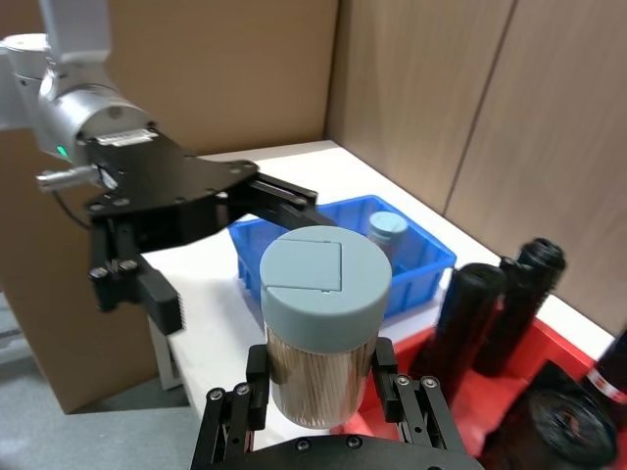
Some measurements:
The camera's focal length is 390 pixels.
need width of the jar at (323, 333)
(A) 1.6 inches (B) 0.7 inches
=> (A) 1.6 inches
Compute the real length of the jar at (323, 333).
(A) 1.5 inches (B) 3.1 inches
=> (B) 3.1 inches
